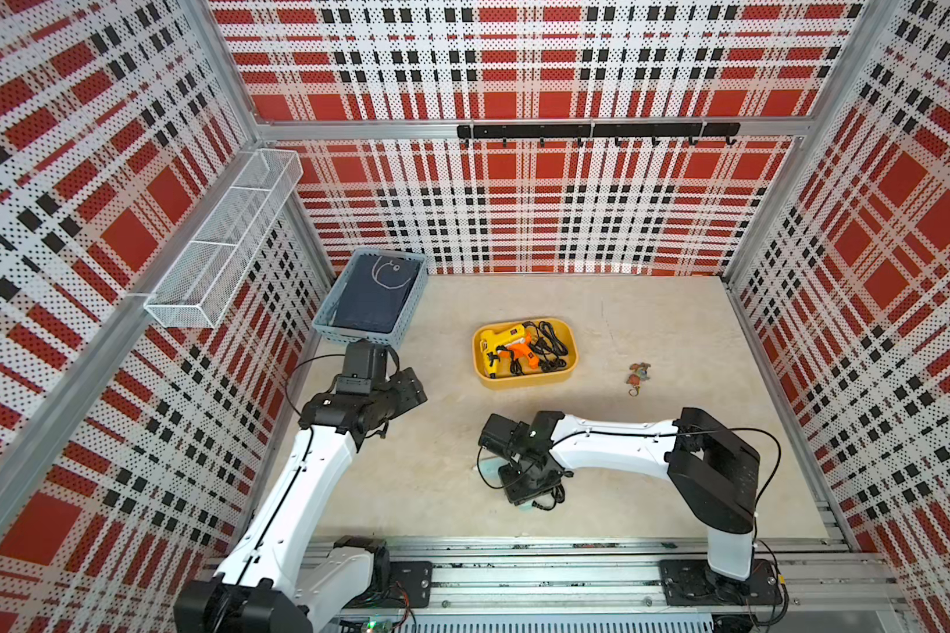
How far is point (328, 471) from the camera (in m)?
0.49
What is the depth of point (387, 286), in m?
1.12
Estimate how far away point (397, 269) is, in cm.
114.5
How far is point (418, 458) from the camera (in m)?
0.90
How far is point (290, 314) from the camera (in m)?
1.09
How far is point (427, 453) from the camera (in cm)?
90.5
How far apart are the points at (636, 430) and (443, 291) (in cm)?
81.5
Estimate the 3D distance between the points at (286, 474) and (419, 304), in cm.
73.2
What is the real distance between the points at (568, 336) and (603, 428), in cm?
47.3
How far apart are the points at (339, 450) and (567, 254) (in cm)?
90.4
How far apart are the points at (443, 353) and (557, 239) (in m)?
0.45
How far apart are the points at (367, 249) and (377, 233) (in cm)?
6.6
